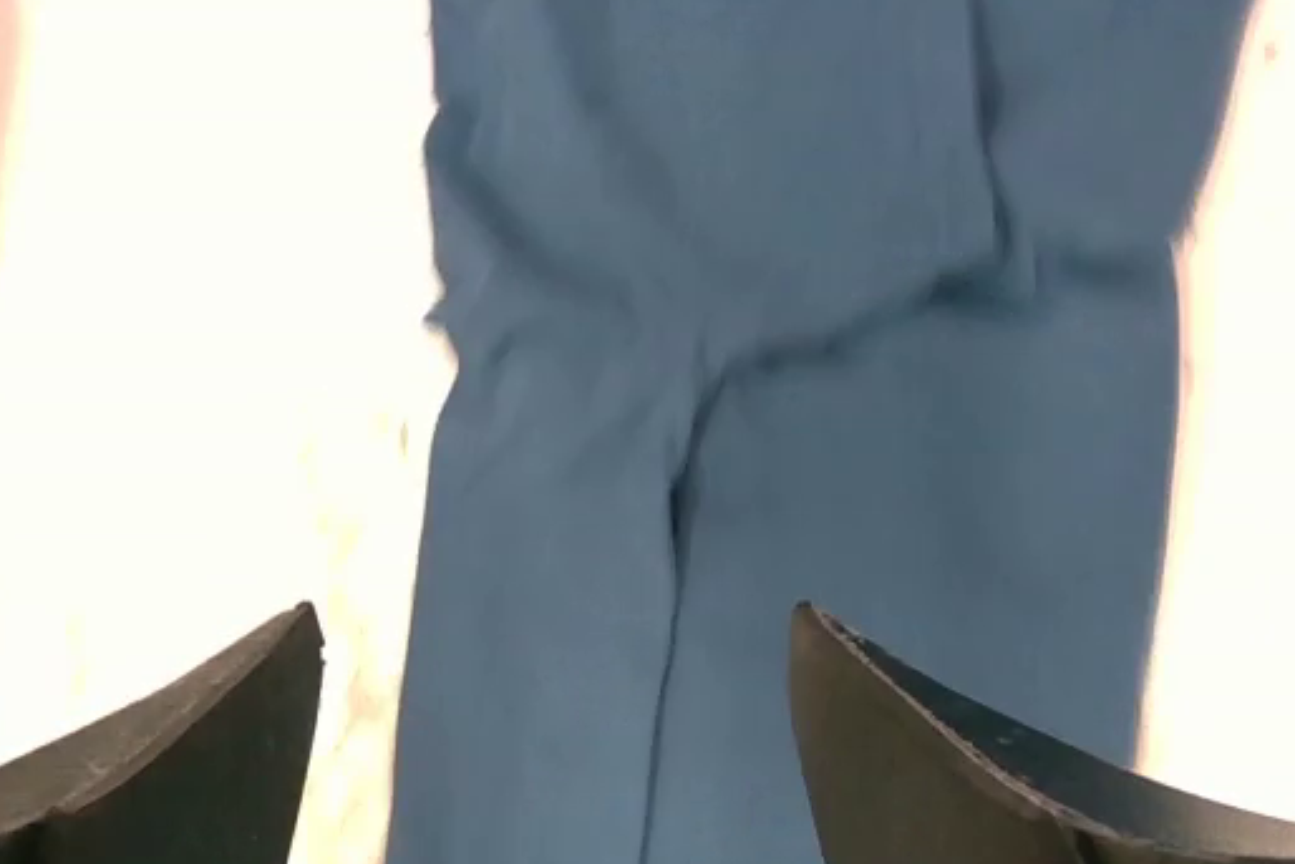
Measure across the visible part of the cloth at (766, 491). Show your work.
Physical span ≈ 24.0 cm
Edges: (428, 482), (1166, 502)
Span in pixels = √((1166 - 428)² + (502 - 482)²) = 738 px
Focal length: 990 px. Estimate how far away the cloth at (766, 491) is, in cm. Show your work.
Depth = focal length · physical span / span in pixels = 990 · 24.0 / 738 = 32.2 cm
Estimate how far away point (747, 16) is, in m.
0.329
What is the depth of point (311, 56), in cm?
42.1
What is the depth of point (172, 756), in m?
0.094
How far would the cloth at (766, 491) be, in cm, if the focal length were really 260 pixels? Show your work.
Depth = focal length · physical span / span in pixels = 260 · 24.0 / 738 = 8.5 cm
